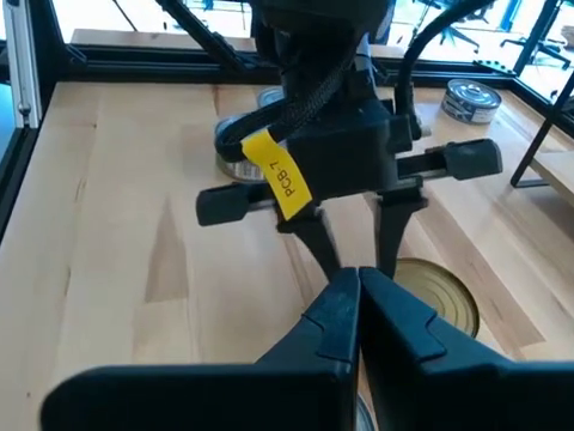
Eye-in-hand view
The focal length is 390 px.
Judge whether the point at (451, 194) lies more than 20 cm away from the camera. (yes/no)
yes
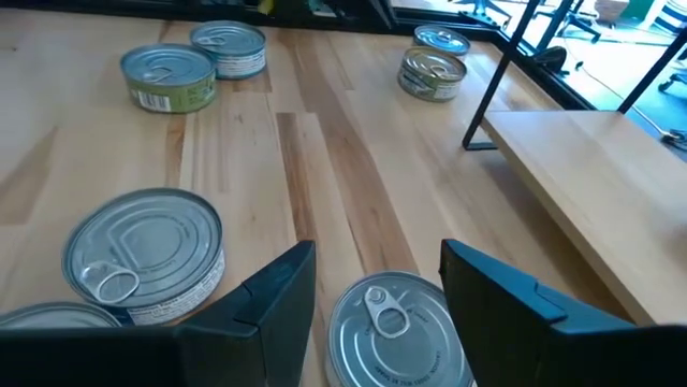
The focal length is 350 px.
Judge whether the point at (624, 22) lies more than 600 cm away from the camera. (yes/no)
no
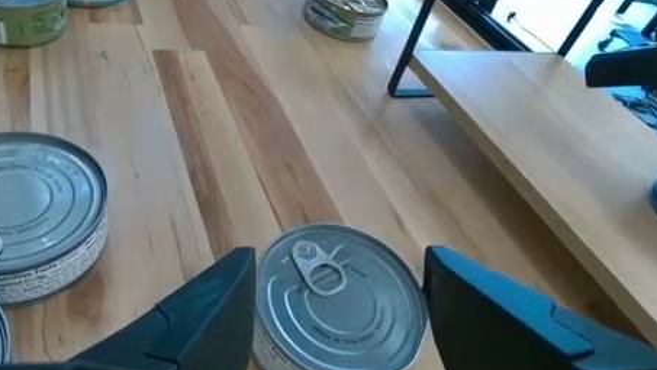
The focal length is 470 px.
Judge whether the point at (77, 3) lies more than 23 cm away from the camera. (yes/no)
yes
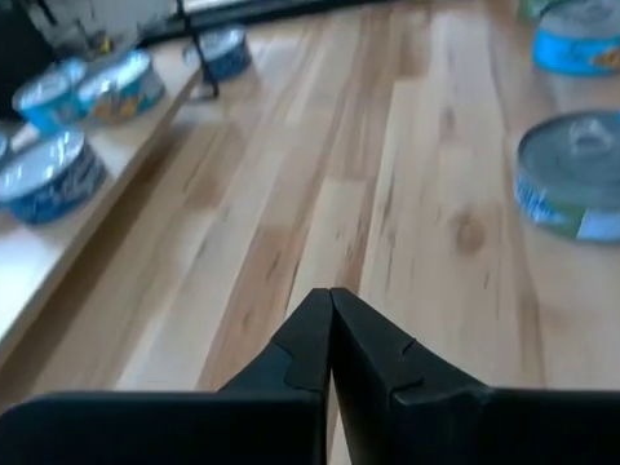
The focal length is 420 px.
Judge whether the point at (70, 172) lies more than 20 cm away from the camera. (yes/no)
yes
